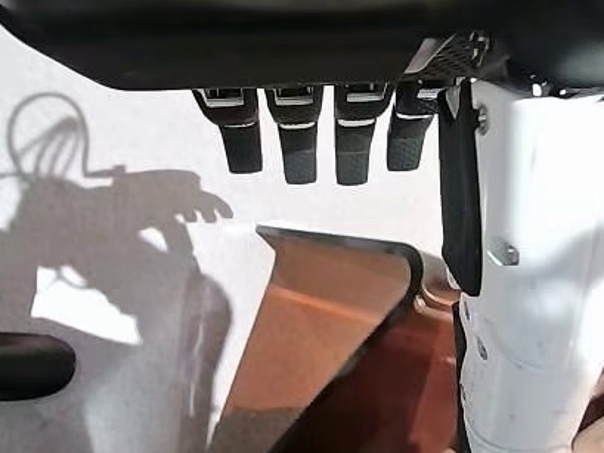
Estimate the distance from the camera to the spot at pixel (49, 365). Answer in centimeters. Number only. 41.5
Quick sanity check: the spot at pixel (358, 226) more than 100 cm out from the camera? no
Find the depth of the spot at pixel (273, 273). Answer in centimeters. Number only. 53.6
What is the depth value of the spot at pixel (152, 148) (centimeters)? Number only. 49.9
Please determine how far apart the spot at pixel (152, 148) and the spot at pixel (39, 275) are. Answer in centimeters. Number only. 16.0
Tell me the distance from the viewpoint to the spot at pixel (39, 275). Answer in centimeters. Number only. 45.3
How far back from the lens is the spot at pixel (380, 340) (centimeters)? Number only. 26.8
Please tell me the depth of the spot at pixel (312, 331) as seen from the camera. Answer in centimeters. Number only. 54.5
